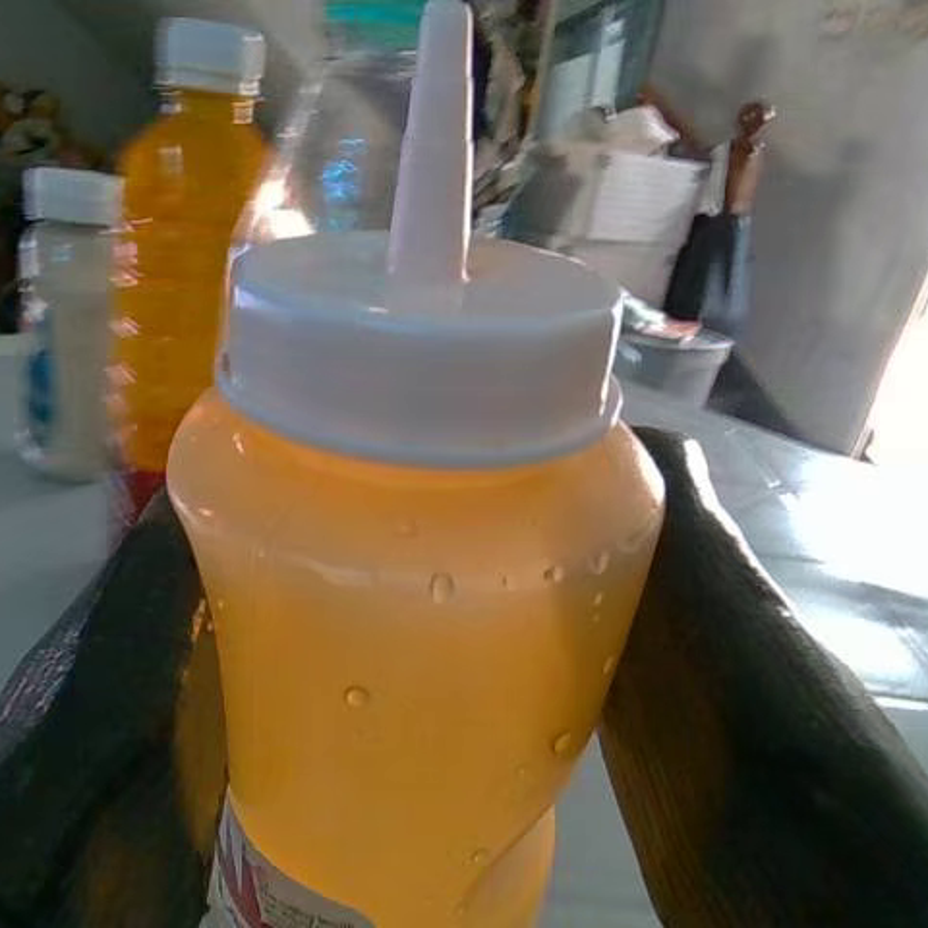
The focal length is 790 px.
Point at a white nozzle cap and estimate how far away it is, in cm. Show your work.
Position in the image: (86, 198)
Edge pixels: (69, 221), (74, 171)
Size in pixels = √((74 - 69)² + (221 - 171)²) = 50 px
Real size ≈ 2.0 cm
Distance from the camera = focal length · real size / size in pixels = 790 · 2.0 / 50 = 31.6 cm
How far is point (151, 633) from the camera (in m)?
0.061
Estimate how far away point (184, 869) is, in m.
0.065
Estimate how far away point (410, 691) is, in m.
0.065
